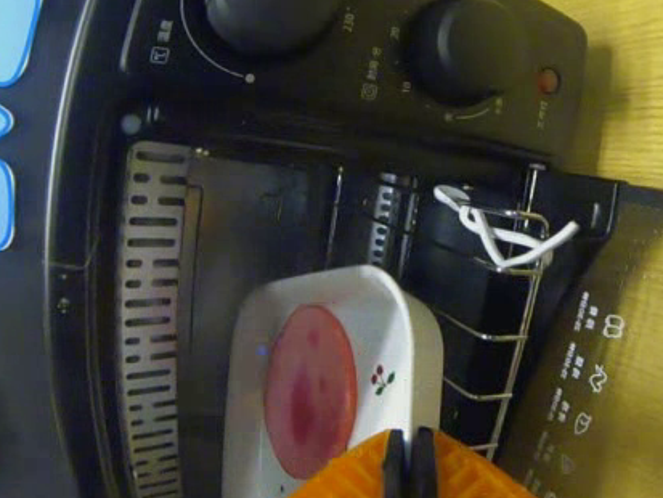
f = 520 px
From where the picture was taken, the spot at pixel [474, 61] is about 130 millimeters away.
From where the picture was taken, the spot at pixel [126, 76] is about 112 millimeters away.
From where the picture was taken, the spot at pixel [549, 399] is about 167 millimeters away.
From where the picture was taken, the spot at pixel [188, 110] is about 122 millimeters away.
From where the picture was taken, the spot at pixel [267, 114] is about 128 millimeters away.
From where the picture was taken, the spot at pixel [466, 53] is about 129 millimeters away.
